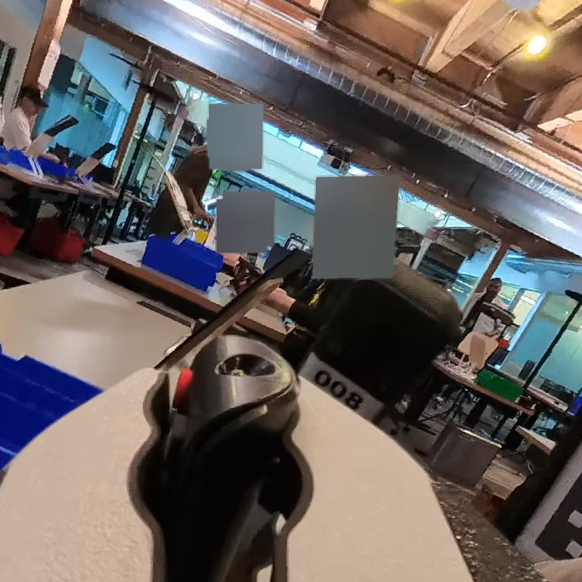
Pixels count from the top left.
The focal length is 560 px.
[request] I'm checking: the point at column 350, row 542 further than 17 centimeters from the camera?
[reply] No.
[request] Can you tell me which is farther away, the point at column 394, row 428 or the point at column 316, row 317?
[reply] The point at column 394, row 428.
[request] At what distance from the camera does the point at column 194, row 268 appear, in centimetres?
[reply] Around 214 centimeters.
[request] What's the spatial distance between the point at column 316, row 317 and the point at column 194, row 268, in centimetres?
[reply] Around 49 centimeters.
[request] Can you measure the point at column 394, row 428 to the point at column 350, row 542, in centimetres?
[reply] Around 510 centimeters.
